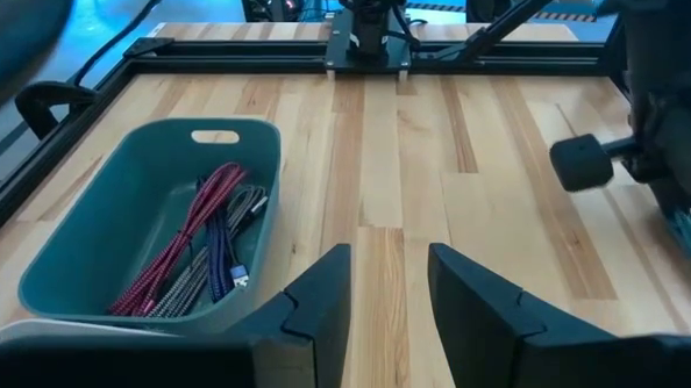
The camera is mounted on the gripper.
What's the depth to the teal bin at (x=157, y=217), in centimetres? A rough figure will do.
38 cm
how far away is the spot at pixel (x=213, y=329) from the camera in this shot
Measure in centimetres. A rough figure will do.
25 cm
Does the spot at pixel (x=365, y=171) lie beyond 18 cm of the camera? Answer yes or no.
Yes
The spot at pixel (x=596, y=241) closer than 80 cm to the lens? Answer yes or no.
Yes
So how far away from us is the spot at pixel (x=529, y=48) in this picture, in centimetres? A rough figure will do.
58 cm
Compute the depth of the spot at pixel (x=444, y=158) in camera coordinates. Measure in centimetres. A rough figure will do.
44 cm
